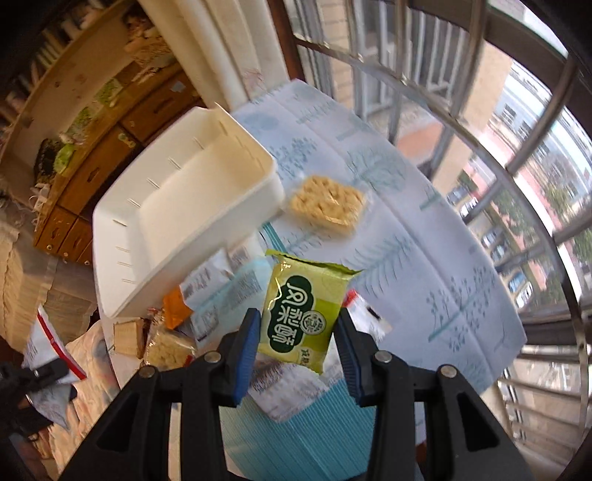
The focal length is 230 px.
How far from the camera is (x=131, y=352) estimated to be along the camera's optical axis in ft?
0.864

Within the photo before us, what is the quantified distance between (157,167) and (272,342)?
396mm

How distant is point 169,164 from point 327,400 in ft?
1.492

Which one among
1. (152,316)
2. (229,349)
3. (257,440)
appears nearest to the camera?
(229,349)

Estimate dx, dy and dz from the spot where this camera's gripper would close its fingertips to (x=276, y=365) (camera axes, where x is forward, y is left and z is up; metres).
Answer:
(0.077, 0.021, -0.074)

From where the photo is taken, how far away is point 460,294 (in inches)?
8.55

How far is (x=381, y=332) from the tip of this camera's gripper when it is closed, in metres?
0.116

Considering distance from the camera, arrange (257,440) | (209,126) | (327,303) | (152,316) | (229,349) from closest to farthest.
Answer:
1. (229,349)
2. (327,303)
3. (257,440)
4. (152,316)
5. (209,126)

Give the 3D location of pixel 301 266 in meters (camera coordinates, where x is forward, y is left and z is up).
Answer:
(0.105, -0.003, -0.006)

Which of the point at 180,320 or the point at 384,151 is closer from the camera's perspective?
the point at 180,320

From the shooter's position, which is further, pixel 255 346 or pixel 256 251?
pixel 256 251

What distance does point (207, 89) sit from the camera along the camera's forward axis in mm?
345

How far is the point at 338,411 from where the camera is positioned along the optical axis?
8.39 inches

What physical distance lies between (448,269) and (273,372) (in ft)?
0.758

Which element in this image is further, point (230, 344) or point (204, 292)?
point (204, 292)

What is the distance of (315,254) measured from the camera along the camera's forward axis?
27.1 centimetres

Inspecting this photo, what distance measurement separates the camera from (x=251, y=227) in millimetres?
277

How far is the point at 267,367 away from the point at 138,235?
34.3 centimetres

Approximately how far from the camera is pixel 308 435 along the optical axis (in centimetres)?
21.2

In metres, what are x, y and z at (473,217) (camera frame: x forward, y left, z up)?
(0.301, -0.308, 0.066)

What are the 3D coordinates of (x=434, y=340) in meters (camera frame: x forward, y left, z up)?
(0.211, -0.159, -0.099)

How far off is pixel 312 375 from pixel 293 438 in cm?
11.7

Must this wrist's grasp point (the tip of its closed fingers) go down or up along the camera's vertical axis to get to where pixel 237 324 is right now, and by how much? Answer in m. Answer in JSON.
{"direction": "down", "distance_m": 0.033}

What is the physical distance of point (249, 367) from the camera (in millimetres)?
82

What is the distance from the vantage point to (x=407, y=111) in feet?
3.250

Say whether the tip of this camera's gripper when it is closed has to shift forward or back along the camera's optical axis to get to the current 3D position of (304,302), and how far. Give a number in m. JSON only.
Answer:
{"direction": "back", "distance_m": 0.024}

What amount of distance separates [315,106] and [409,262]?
31.3 centimetres
